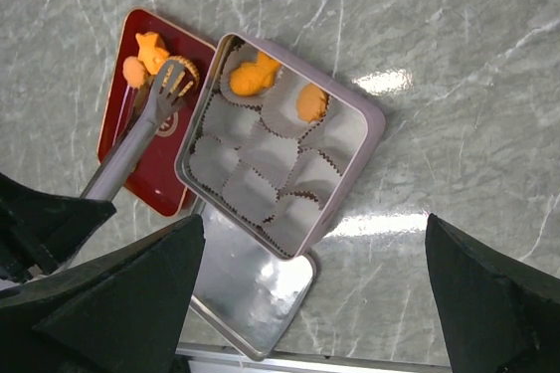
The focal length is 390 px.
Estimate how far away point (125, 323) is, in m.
0.093
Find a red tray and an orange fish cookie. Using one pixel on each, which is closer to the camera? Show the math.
Red tray: pixel (153, 181), depth ≈ 54.7 cm
Orange fish cookie: pixel (253, 77), depth ≈ 42.2 cm
Compare the depths: 42.2 < 54.7
Closer to the camera: orange fish cookie
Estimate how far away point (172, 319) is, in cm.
12.0
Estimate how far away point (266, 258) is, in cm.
49.0
